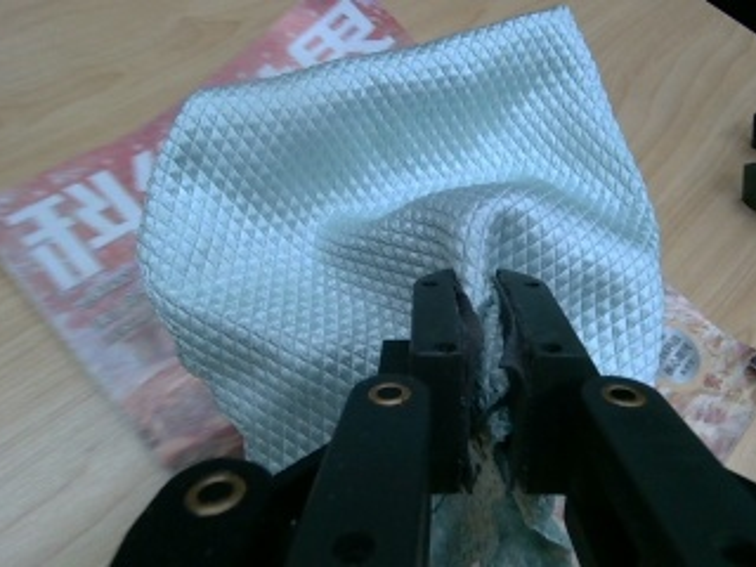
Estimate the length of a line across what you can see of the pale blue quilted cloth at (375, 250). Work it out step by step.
True size ≈ 12.7 cm
Endpoints: (154, 303), (643, 186)
Apparent size = √((643 − 154)² + (303 − 186)²) = 503 px
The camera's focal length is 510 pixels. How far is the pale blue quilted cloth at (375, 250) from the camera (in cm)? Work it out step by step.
Distance = focal length × true size ÷ apparent size = 510 × 12.7 ÷ 503 = 12.9 cm
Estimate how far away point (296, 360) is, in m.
0.109
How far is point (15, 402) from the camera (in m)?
0.164
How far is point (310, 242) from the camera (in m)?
0.137
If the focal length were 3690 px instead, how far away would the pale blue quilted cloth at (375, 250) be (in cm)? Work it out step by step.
Distance = focal length × true size ÷ apparent size = 3690 × 12.7 ÷ 503 = 93.2 cm
